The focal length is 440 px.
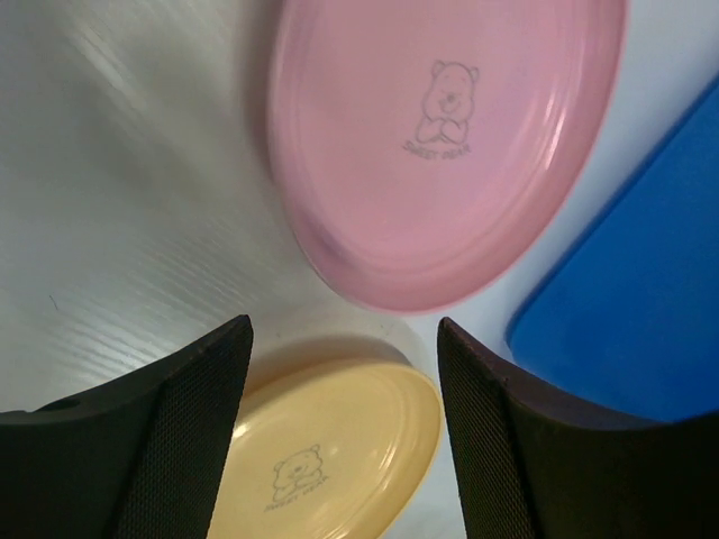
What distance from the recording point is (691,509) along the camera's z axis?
3.9 centimetres

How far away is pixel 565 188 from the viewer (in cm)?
25.3

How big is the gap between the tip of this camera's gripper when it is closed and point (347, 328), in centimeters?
9.0

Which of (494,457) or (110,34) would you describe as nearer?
(494,457)

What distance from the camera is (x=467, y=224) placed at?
0.837 feet

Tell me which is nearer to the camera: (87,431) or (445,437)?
(87,431)

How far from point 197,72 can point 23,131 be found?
0.175ft

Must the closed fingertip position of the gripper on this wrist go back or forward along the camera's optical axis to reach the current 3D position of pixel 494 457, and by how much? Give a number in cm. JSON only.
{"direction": "back", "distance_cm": 6.6}

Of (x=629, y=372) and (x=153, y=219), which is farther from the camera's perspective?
(x=629, y=372)

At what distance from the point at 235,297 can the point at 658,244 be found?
0.945 ft

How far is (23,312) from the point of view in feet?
0.478

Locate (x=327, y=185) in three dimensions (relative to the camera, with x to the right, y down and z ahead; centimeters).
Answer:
(-1.4, -3.8, 19.1)

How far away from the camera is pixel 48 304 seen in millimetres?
149

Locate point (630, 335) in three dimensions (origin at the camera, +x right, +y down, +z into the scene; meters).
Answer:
(0.176, 0.040, 0.283)

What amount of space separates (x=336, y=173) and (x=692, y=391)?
227 mm

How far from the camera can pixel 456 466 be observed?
118 millimetres

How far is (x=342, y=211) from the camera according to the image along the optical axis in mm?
202

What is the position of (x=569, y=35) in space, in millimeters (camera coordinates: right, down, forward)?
(111, -127, 232)

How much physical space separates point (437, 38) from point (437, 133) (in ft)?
0.135

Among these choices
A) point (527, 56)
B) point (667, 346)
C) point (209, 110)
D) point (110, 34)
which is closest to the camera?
point (110, 34)

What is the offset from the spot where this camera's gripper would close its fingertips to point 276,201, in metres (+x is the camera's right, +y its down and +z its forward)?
(-0.028, -0.046, 0.032)

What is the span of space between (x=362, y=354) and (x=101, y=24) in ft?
0.627

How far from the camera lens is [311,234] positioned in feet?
0.640

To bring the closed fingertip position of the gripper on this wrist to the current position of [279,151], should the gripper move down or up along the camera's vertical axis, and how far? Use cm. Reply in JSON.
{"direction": "up", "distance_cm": 6.4}

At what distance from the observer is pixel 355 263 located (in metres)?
0.220

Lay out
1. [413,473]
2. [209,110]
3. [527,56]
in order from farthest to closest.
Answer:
[413,473]
[527,56]
[209,110]

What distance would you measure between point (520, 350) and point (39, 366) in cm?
29.6
